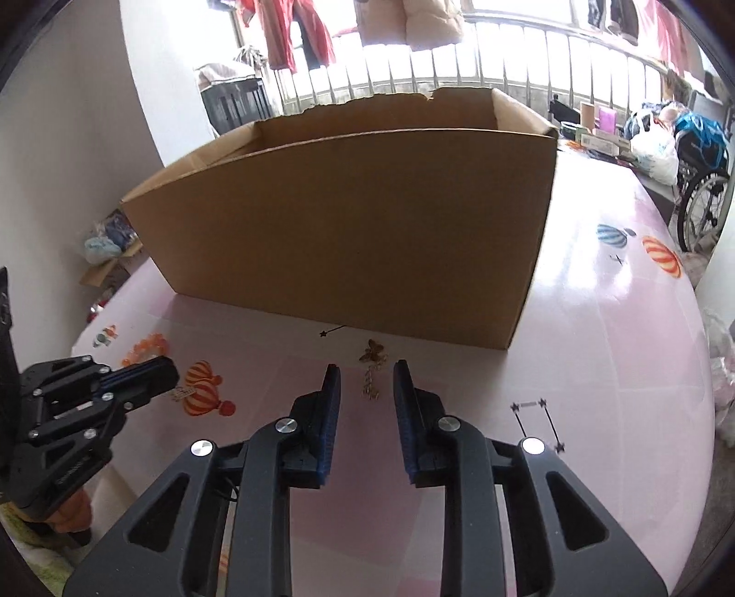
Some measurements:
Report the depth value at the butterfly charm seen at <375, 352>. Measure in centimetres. 15.6 cm.
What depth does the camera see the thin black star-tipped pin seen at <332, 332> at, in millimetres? Close to 172 mm.
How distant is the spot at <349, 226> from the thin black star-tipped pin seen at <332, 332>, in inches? 3.2 in
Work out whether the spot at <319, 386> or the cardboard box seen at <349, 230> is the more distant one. The more distant is the spot at <319, 386>.
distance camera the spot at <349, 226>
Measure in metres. It's about 0.110 m away.
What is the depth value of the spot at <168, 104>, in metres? The spot at <168, 104> sits about 0.640 m away.
